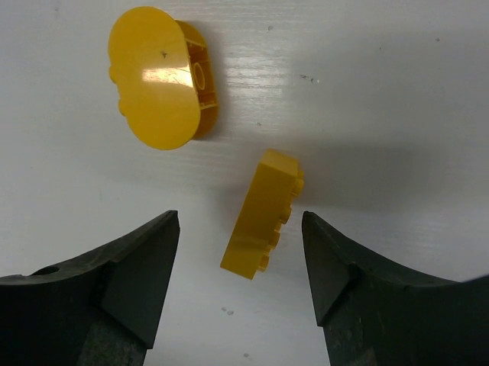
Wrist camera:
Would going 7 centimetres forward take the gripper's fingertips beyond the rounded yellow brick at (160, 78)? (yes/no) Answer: Yes
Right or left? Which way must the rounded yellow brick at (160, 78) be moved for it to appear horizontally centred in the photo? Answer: Right
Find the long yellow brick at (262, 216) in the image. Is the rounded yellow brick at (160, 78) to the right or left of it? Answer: Left
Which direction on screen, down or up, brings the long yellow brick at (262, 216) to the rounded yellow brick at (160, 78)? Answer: Up
